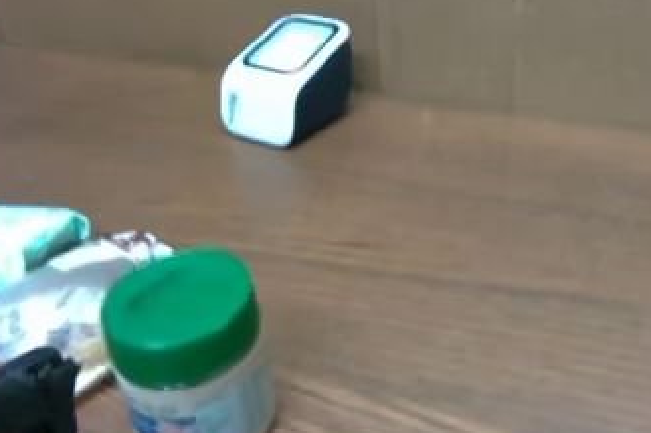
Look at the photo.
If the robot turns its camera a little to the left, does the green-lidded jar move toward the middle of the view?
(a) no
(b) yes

(b)

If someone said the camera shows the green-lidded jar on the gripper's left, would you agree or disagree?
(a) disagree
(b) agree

(b)

